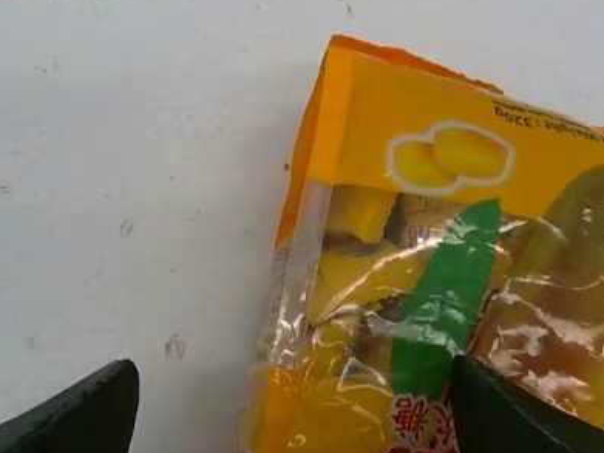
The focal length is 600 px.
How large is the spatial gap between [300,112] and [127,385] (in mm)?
136

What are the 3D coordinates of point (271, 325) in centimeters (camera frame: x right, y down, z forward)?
(-0.8, 2.6, 15.5)

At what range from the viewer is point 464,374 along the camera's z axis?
0.427 ft

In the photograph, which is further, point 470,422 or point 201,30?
point 201,30

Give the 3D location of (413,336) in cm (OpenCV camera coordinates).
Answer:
(2.7, 2.7, 14.6)

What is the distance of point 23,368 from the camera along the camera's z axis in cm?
19.7

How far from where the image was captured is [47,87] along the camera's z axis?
0.228 meters

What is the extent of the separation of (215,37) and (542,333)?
6.60 inches

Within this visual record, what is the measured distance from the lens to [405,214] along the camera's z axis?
0.156 metres

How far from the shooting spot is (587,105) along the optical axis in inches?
10.21

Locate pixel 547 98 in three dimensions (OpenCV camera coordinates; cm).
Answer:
(10.6, -5.5, 25.7)

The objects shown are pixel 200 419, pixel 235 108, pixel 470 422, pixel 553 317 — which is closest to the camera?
pixel 470 422

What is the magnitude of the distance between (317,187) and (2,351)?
0.395ft

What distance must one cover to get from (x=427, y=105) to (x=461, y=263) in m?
0.046

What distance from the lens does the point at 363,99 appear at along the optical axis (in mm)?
169

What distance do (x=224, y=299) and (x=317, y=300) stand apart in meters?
0.071

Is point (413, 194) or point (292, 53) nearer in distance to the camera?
point (413, 194)

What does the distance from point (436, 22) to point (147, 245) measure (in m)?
0.153

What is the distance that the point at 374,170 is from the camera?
160 millimetres

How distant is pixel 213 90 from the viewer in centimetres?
23.7

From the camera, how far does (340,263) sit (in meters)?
0.152

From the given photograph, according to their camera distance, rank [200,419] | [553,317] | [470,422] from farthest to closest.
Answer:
1. [200,419]
2. [553,317]
3. [470,422]

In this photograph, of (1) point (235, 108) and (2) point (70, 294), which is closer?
(2) point (70, 294)
